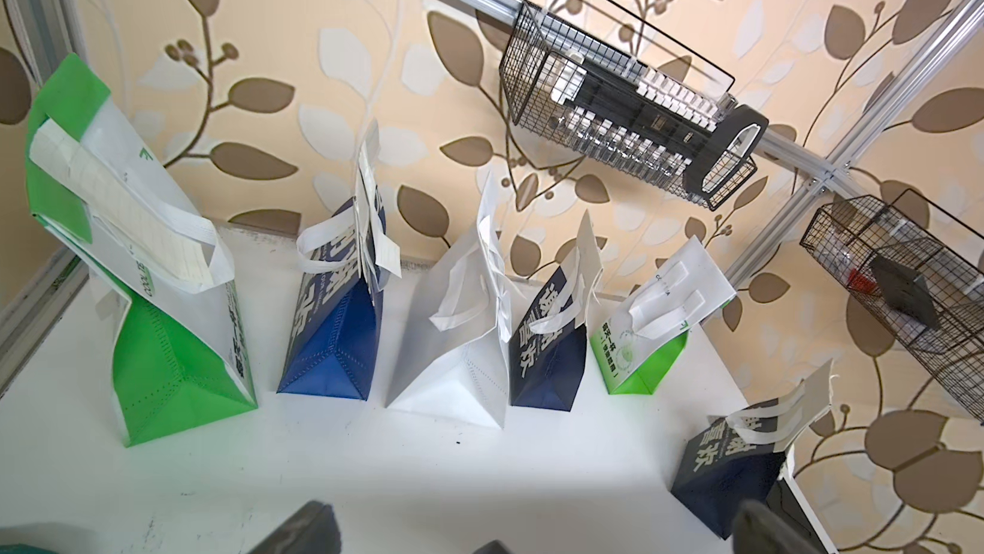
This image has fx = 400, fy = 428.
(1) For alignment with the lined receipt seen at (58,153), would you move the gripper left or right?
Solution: left
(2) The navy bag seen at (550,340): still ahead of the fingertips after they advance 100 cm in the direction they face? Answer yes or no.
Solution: no
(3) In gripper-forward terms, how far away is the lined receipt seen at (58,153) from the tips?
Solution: around 23.0 cm
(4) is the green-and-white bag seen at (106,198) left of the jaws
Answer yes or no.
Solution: yes
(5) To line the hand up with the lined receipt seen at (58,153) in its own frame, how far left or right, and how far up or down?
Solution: 33.1 cm left, 4.5 cm up
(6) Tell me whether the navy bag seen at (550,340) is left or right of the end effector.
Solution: right
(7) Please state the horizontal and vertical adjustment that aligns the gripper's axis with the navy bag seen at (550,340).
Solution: 2.2 cm right, 20.8 cm down
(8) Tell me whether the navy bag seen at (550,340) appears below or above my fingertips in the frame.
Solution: above
